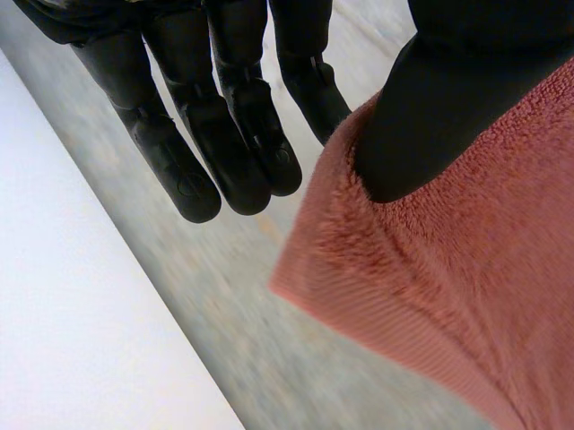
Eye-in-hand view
Question: Which sits in front relative to the camera, point [72, 124] or point [278, 228]?
Answer: point [278, 228]

Question: Any idea how far point [31, 184] is from point [399, 409]?
Answer: 0.708m

Question: From where this photo was taken, how far away is point [374, 32]?
Answer: 0.596m

Question: 1m — is point [379, 399] closer than that to the camera? Return a boolean.
Answer: true

